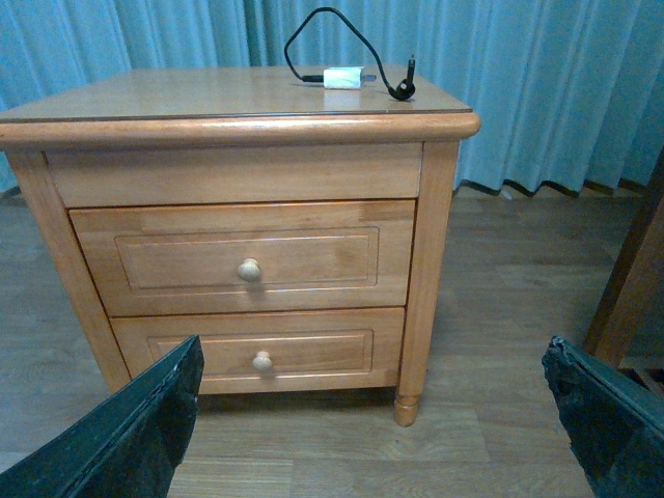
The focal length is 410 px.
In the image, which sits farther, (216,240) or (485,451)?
(485,451)

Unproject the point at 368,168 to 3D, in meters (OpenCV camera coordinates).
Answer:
(0.037, -0.087, 0.422)

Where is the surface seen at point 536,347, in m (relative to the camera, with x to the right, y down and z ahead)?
(0.410, 0.187, 0.823)

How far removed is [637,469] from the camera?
2.90 inches

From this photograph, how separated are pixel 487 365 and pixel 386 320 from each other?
34.6 cm

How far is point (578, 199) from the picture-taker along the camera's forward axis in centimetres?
147.8

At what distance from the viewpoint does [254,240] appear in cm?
47.5

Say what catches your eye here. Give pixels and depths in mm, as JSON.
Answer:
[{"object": "wooden furniture leg", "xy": [632, 281], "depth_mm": 603}]

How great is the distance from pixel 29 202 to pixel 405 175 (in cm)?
40.5

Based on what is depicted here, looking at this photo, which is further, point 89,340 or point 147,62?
point 147,62

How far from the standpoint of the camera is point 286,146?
0.403 m

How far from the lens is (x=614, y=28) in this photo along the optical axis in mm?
1230

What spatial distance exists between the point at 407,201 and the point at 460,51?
104.6 cm

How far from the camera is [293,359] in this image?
58.2 centimetres

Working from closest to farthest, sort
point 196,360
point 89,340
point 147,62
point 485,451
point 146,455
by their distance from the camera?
point 146,455
point 196,360
point 89,340
point 485,451
point 147,62

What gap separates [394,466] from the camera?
613mm

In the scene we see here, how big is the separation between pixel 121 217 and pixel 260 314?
0.201 meters

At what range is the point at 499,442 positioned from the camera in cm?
64.5
